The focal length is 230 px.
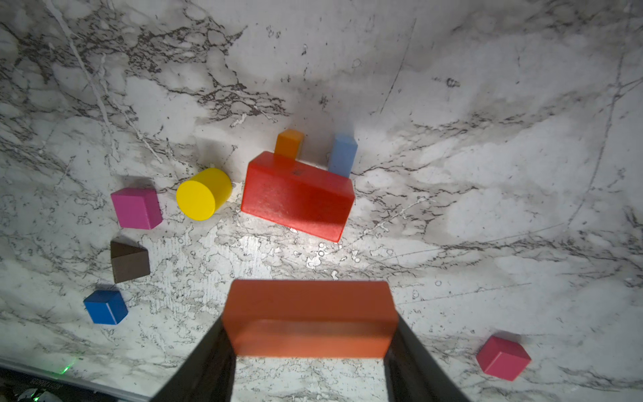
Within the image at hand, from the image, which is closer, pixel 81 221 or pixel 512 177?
pixel 512 177

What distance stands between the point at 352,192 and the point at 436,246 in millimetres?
112

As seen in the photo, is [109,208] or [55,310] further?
[55,310]

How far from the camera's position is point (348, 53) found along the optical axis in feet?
0.486

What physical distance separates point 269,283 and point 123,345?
0.326m

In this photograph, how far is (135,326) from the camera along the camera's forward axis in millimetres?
263

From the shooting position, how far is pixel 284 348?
8.3cm

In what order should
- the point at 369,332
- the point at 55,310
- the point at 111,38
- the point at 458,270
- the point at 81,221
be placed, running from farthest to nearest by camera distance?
the point at 55,310 → the point at 81,221 → the point at 458,270 → the point at 111,38 → the point at 369,332

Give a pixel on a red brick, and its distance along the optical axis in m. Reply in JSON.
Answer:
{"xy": [295, 195], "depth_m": 0.122}

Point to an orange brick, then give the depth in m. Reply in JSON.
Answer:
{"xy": [310, 317], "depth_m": 0.076}

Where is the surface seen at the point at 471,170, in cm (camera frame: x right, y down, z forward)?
(11.7, -1.6, 16.5)

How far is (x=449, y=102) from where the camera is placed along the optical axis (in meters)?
0.152

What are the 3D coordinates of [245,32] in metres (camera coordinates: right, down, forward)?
(-0.045, -0.100, 0.150)

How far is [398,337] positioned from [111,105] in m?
0.240

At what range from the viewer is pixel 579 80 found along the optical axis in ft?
0.461

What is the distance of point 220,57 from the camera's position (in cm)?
15.7

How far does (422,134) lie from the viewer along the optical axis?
160 millimetres

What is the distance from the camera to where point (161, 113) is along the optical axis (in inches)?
6.87

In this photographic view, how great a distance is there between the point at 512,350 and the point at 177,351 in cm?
35.6
